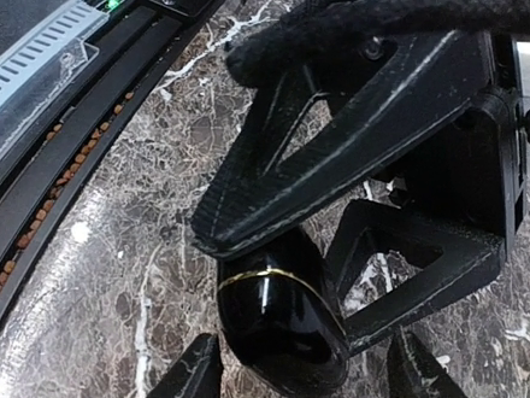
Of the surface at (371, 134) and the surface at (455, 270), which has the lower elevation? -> The surface at (455, 270).
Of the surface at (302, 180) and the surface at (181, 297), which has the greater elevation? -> The surface at (302, 180).
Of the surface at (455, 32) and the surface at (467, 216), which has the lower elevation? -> The surface at (467, 216).
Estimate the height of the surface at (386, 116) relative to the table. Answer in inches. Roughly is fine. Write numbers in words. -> Seven inches.
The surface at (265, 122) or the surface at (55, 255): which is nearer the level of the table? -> The surface at (55, 255).
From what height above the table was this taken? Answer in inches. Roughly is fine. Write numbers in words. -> Nine inches.
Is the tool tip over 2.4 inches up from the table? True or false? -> True.
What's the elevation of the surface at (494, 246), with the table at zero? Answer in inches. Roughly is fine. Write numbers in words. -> Six inches.
